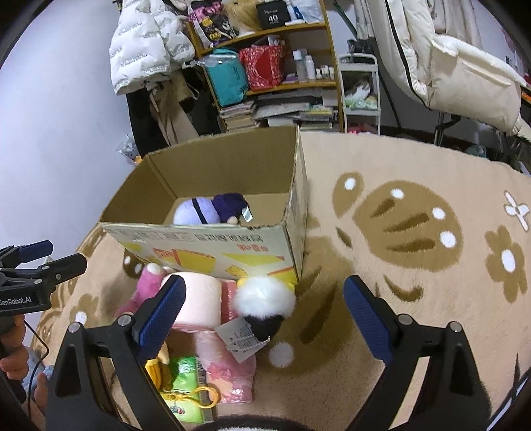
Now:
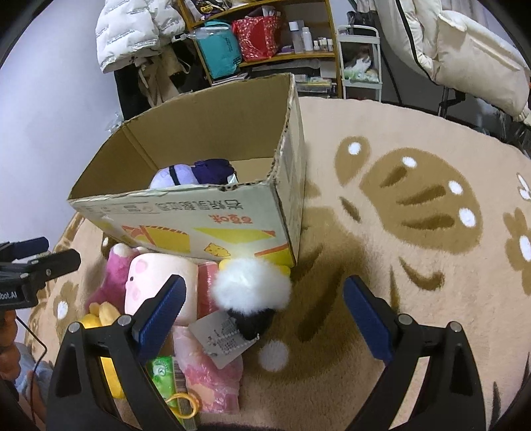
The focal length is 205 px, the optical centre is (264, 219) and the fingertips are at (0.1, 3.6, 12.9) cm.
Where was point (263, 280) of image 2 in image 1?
[274, 294]
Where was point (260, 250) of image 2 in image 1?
[271, 270]
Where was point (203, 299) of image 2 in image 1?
[224, 309]
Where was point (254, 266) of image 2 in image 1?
[267, 283]
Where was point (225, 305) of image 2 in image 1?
[244, 312]
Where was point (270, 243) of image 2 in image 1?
[280, 265]
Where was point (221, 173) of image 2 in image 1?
[237, 207]
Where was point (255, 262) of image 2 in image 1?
[268, 280]
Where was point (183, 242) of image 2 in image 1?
[208, 264]
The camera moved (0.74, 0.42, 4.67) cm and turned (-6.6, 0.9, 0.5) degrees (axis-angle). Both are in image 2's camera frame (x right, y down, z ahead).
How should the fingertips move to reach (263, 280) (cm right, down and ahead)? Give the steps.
Same point in image 1: (274, 294)
Lens distortion: too large to triangulate
Depth by eye: about 13.4 cm
Right of the camera = (x - centre x) * depth / focal length = (263 - 264) * 13.4 / 205 = -0.1 cm
Down from the camera = (y - centre y) * depth / focal length = (280 - 219) * 13.4 / 205 = 4.0 cm
Offset = (right, down, depth) - fingertips = (-0.1, 4.0, 13.4) - (0.1, 3.6, 12.9) = (-0.2, 0.4, 0.5) cm
Between the fingers? yes
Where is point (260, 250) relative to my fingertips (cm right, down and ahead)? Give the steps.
Same point in image 1: (271, 270)
Lens distortion: small
With the camera's turn undone = (271, 270) rotated by (6.6, -0.9, -0.5) degrees = (268, 245)
Parallax in x = 268 - 260 = 8 px, too small to triangulate
Depth by eye: about 15.0 cm
Right of the camera = (x - centre x) * depth / focal length = (260 - 264) * 15.0 / 205 = -0.3 cm
Down from the camera = (y - centre y) * depth / focal length = (250 - 219) * 15.0 / 205 = 2.3 cm
Offset = (right, down, depth) - fingertips = (-0.3, 2.3, 15.0) - (0.1, 3.6, 12.9) = (-0.4, -1.3, 2.1) cm
Between the fingers? no
